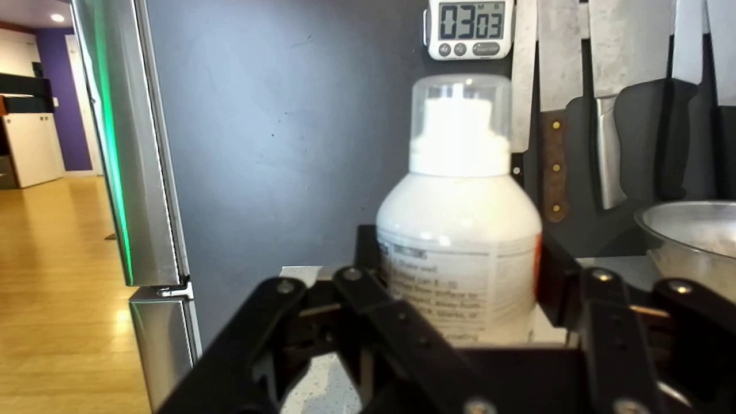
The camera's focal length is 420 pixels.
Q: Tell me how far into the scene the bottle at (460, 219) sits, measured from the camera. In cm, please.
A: About 12.4cm.
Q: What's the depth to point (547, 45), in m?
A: About 0.414m.
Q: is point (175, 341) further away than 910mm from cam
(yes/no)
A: No.
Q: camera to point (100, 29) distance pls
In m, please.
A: About 0.424m.
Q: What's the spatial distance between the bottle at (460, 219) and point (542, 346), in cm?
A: About 4.1cm.
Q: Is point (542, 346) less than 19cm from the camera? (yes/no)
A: Yes.
